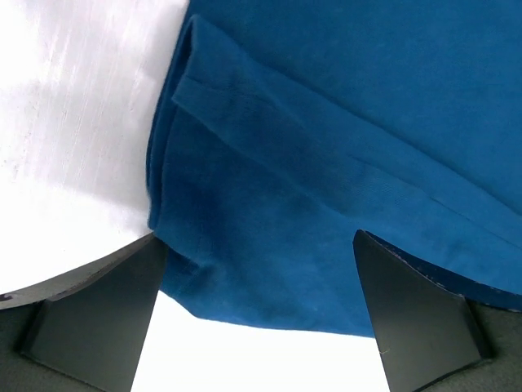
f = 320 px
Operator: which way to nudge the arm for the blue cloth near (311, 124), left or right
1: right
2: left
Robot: 1: right
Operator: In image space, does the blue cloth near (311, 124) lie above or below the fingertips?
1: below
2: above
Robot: 2: above
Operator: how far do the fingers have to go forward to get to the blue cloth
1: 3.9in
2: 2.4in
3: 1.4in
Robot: 3: 1.4in
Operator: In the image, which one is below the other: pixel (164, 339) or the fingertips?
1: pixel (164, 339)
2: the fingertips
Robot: 1: pixel (164, 339)
